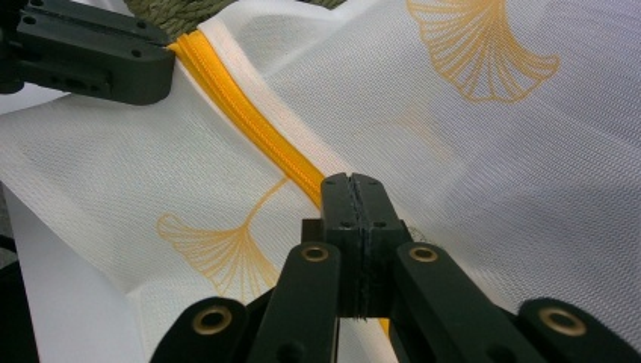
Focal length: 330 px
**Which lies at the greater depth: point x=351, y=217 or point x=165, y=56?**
Point x=165, y=56, by depth.

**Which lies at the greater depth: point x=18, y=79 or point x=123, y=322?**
Point x=123, y=322, by depth.

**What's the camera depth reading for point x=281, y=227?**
I'd estimate 4.8 inches.

